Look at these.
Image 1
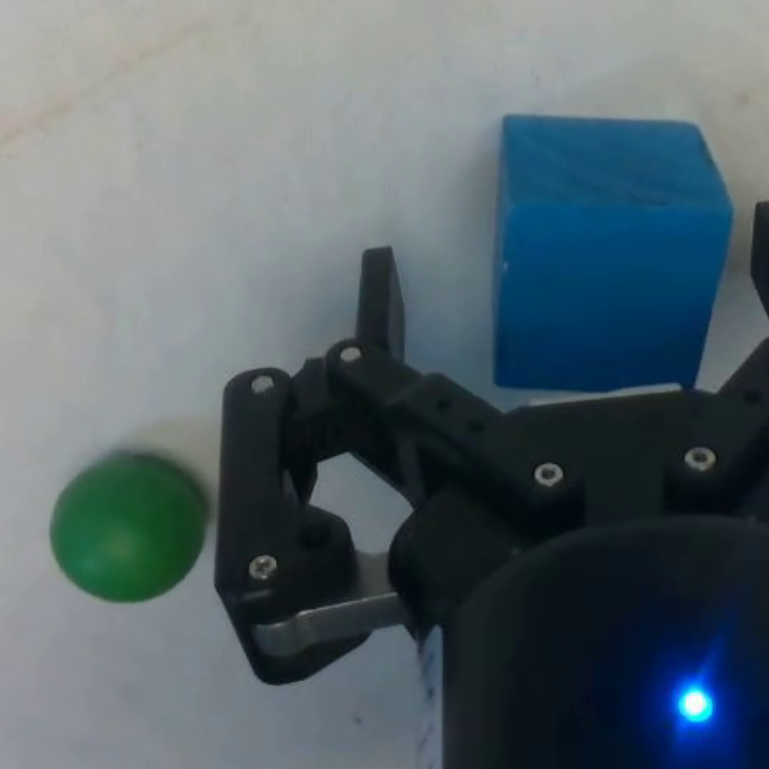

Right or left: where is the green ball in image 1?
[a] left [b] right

[a]

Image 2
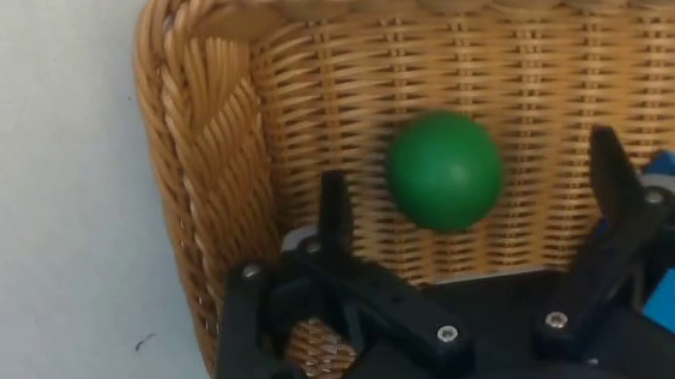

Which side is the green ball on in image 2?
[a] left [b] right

[b]

